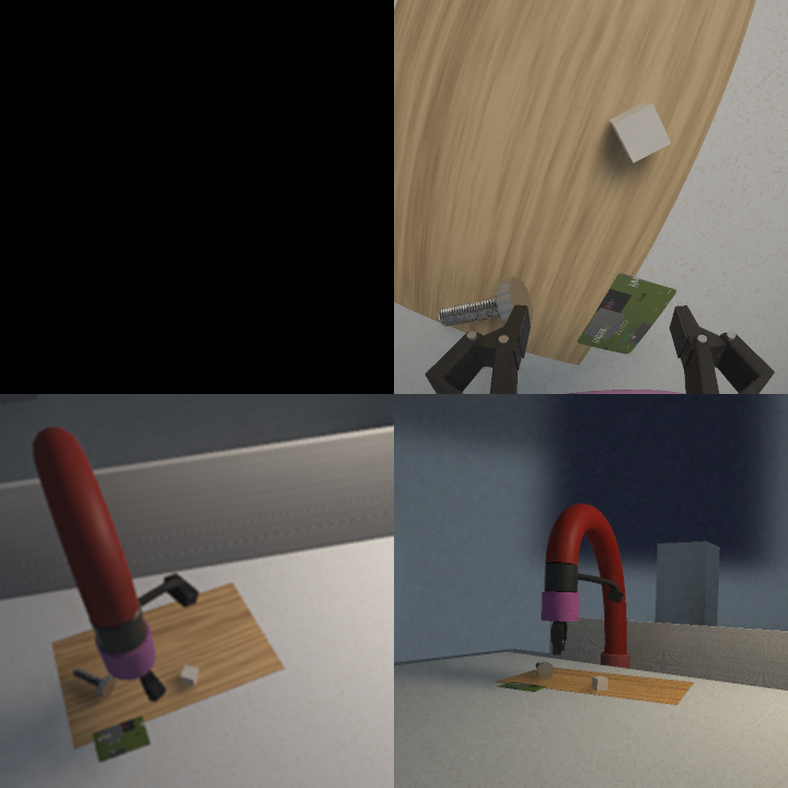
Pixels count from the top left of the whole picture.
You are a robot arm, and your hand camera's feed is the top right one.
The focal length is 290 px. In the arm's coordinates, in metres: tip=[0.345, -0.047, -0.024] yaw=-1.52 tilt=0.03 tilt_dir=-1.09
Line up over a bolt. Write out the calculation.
Bolt: at (488, 308)
Going straight down, the gripper lands at: (595, 250)
Error right in the picture ≈ -0.078 m
Error up in the picture ≈ -0.037 m
Picture right, in the arm's axes = (cos(yaw), sin(yaw)) = (cos(-1.52), sin(-1.52)) = (0.051, -0.999)
Picture up, in the arm's axes = (-sin(yaw), cos(yaw)) = (0.999, 0.051)
Move = error right × picture right + error up × picture up = -0.078 × (0.051, -0.999) + (-0.037) × (0.999, 0.051) = (-0.041, 0.076) m
Target = tip + move = (0.345, -0.047) + (-0.041, 0.076) = (0.304, 0.029) m
Length of the move = √((-0.041)² + 0.076²) = 0.086 m
Lined up before the move (within 0.02 m)? 0.086 ≥ 0.02, so no
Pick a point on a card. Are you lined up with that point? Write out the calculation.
Card: at (626, 314)
Going straight down, the gripper lands at: (595, 250)
Error right in the picture ≈ 0.028 m
Error up in the picture ≈ -0.062 m
Picture right, in the arm's axes = (cos(yaw), sin(yaw)) = (cos(-1.52), sin(-1.52)) = (0.051, -0.999)
Picture up, in the arm's axes = (-sin(yaw), cos(yaw)) = (0.999, 0.051)
Move = error right × picture right + error up × picture up = 0.028 × (0.051, -0.999) + (-0.062) × (0.999, 0.051) = (-0.061, -0.031) m
Target = tip + move = (0.345, -0.047) + (-0.061, -0.031) = (0.284, -0.078) m
Length of the move = √((-0.061)² + (-0.031)²) = 0.068 m
Lined up (within 0.02 m)? 0.068 ≥ 0.02, so no
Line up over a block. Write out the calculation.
Block: at (641, 132)
Going straight down, the gripper lands at: (595, 250)
Error right in the picture ≈ 0.020 m
Error up in the picture ≈ 0.088 m
Picture right, in the arm's axes = (cos(yaw), sin(yaw)) = (cos(-1.52), sin(-1.52)) = (0.051, -0.999)
Picture up, in the arm's axes = (-sin(yaw), cos(yaw)) = (0.999, 0.051)
Move = error right × picture right + error up × picture up = 0.020 × (0.051, -0.999) + 0.088 × (0.999, 0.051) = (0.089, -0.015) m
Target = tip + move = (0.345, -0.047) + (0.089, -0.015) = (0.434, -0.062) m
Length of the move = √(0.089² + (-0.015)²) = 0.090 m
Lined up before the move (within 0.02 m)? 0.090 ≥ 0.02, so no
